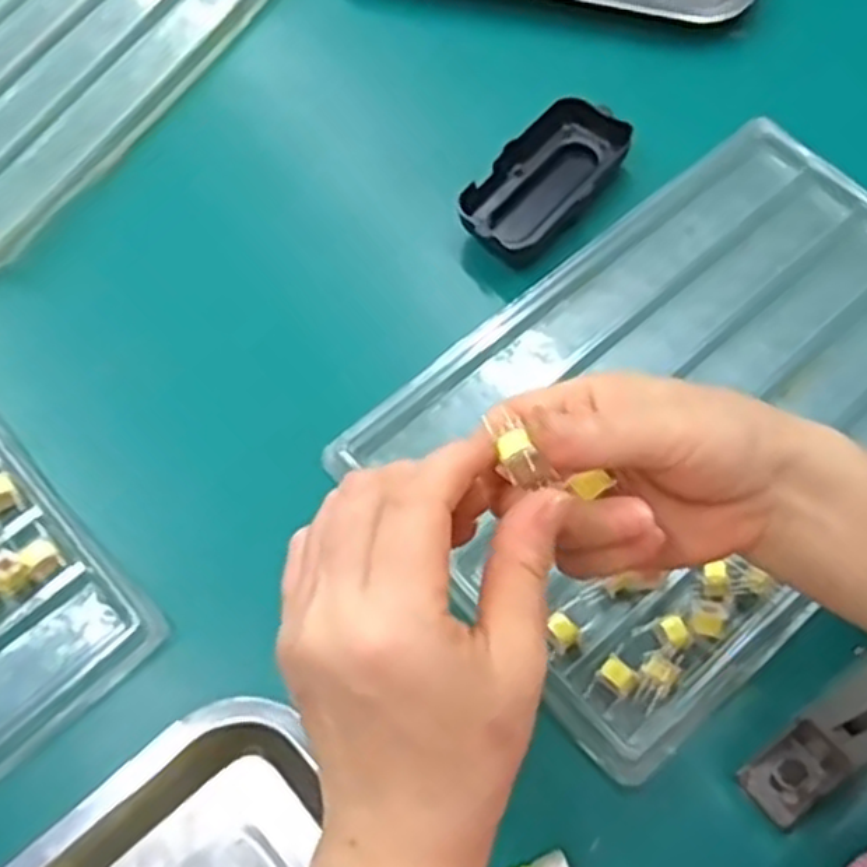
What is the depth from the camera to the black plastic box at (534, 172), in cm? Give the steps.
Edge pixels: (607, 111), (481, 244)
Actual size parallel to the image plane ~ 10.3 cm
Size in the image = sqrt((607 - 481)**2 + (244 - 111)**2) = 183 px
Focal length ~ 940 px
Depth = focal length * actual size / size in the image = 940 * 10.3 / 183 = 52.9 cm
